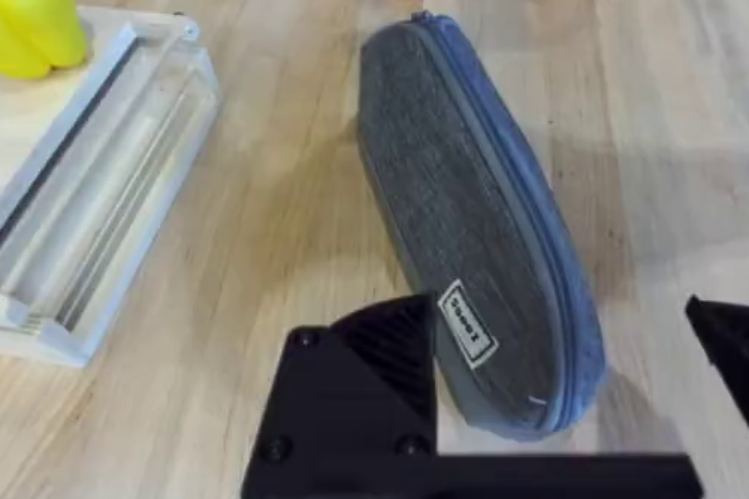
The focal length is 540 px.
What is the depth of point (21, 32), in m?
0.245
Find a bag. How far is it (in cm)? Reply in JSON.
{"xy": [455, 175], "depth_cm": 22.7}
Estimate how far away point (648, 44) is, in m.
0.403
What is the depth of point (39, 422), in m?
0.251
